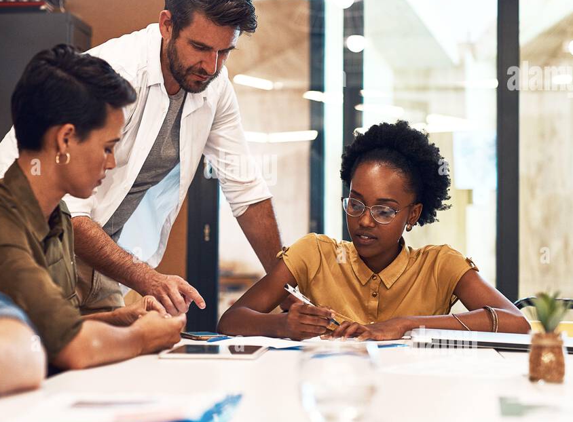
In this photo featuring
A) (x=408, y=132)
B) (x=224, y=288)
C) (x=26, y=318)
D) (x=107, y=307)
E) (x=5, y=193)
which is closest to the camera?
(x=26, y=318)

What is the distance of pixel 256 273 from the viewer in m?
4.14

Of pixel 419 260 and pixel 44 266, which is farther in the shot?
pixel 419 260

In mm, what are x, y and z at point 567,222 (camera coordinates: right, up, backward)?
(1418, -59, -4206)

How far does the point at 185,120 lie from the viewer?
2.68 metres

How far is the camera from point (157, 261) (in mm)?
3035

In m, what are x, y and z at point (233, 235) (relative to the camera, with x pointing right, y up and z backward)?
(-0.27, -0.13, -4.11)

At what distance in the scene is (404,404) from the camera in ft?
3.85

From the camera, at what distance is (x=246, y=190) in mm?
2931

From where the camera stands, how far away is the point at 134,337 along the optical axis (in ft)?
5.17

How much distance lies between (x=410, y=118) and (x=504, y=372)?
2.78m

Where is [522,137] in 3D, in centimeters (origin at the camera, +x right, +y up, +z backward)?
(119, 37, -419)

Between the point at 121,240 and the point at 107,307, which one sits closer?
the point at 107,307

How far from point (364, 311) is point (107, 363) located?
3.51 feet

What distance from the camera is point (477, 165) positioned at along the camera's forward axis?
418 cm

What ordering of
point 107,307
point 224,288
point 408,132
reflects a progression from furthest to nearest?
point 224,288 → point 408,132 → point 107,307

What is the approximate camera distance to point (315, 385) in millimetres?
1010

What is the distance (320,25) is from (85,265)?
2.31 metres

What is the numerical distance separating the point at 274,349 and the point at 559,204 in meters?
2.80

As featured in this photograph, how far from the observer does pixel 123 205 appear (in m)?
2.64

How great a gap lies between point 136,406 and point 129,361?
1.76ft

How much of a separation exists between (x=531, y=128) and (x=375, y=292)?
2.13 meters
